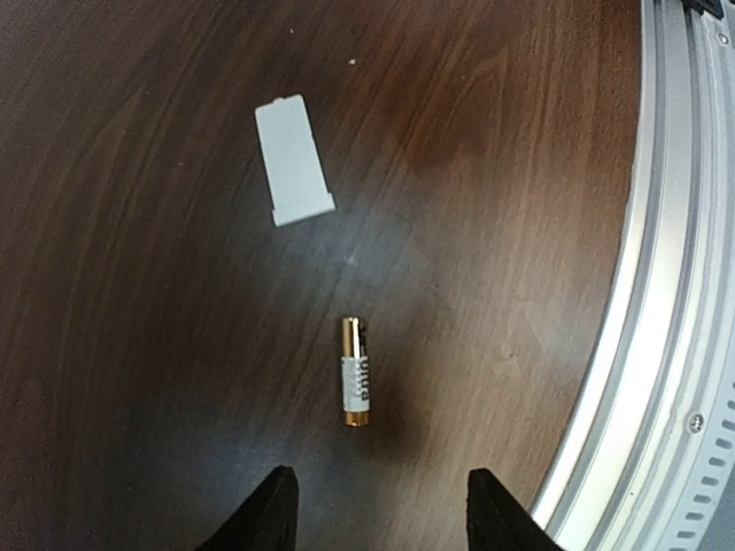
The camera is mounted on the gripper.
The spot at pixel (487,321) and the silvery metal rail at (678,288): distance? 11 cm
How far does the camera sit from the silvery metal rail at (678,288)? 16 cm
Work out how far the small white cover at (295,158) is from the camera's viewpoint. 16 cm
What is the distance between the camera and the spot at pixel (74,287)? 16 cm
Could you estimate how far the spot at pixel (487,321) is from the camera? 16 cm
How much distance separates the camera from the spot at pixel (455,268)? 16 cm
